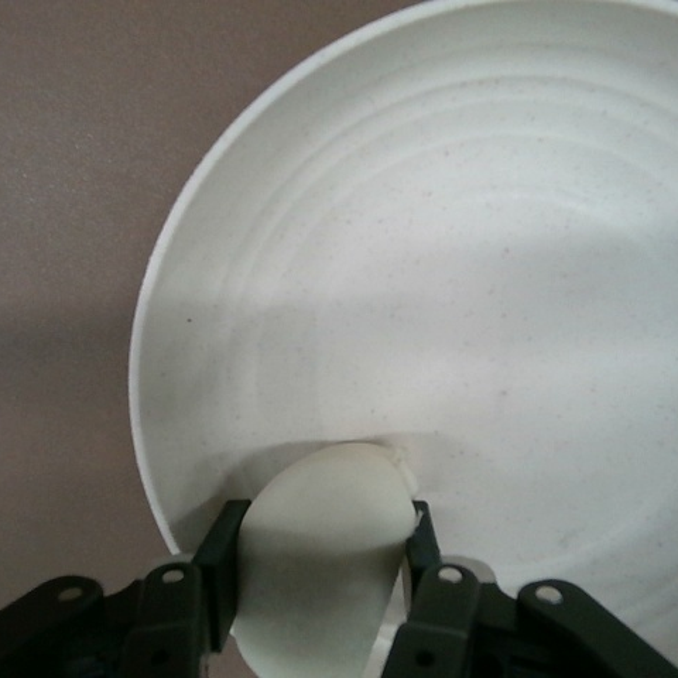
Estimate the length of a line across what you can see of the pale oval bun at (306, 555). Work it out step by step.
True size ≈ 3.9 cm
Endpoints: (240, 533), (393, 585)
Apparent size = √((393 − 240)² + (585 − 533)²) = 162 px
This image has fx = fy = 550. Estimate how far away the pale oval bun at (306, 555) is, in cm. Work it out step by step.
Distance = focal length × true size ÷ apparent size = 550 × 3.9 ÷ 162 = 13.2 cm
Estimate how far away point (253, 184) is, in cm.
13.3
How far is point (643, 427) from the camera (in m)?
0.156
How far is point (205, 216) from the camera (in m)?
0.129
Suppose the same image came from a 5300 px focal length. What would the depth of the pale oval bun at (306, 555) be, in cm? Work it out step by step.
Distance = focal length × true size ÷ apparent size = 5300 × 3.9 ÷ 162 = 127.6 cm
